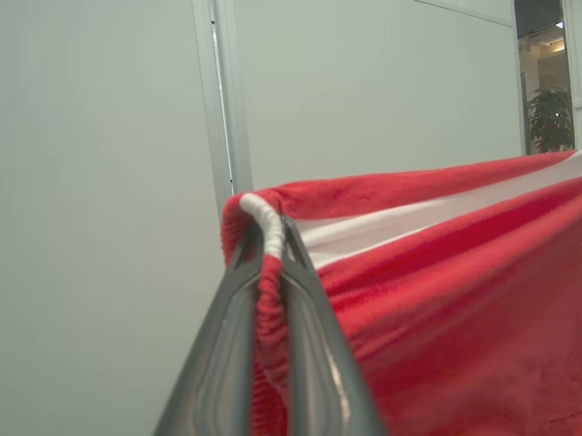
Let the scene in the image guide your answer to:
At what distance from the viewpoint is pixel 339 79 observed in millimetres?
629

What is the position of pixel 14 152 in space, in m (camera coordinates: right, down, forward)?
(-0.394, -0.094, 0.374)

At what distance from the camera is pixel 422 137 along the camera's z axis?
0.77 m

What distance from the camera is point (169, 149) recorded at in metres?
0.47

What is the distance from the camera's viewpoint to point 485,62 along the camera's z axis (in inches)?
33.79

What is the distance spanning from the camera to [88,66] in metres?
0.41

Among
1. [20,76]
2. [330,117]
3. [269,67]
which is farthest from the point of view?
[330,117]

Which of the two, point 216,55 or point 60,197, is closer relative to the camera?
point 60,197

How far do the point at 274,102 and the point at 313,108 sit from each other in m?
0.09

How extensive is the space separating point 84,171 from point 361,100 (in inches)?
22.09

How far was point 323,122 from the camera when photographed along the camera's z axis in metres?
0.62

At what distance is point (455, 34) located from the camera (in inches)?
31.15

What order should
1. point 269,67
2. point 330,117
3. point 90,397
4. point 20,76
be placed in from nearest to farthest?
point 20,76, point 90,397, point 269,67, point 330,117

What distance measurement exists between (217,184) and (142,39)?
0.865ft

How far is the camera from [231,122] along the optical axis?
523mm

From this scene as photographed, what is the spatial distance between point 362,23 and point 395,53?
11.2cm

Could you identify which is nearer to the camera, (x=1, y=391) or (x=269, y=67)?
(x=1, y=391)

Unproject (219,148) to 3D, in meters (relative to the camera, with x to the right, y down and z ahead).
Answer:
(-0.127, -0.124, 0.514)

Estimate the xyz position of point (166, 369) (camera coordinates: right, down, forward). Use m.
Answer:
(-0.209, 0.256, 0.484)

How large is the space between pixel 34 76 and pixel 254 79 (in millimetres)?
347

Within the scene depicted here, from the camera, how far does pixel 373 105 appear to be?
0.68m

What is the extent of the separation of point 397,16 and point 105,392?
3.130ft

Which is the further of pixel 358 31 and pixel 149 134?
pixel 358 31
